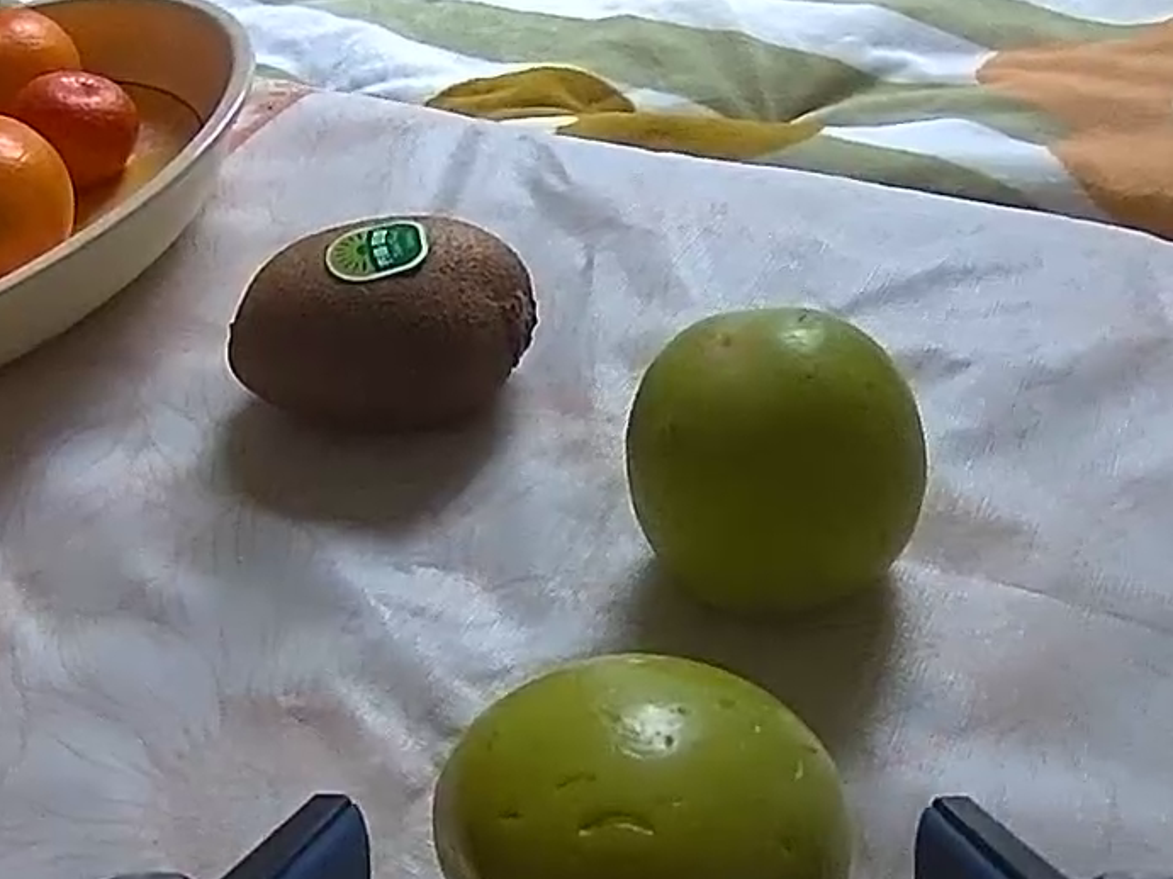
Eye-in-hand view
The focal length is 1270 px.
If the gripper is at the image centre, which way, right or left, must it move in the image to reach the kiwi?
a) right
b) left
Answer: b) left
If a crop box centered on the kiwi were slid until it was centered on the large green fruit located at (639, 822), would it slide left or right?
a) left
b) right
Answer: b) right
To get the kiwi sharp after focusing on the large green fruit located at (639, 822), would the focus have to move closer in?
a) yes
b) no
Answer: b) no
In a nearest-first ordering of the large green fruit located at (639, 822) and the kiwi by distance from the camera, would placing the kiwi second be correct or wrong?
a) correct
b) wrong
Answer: a) correct
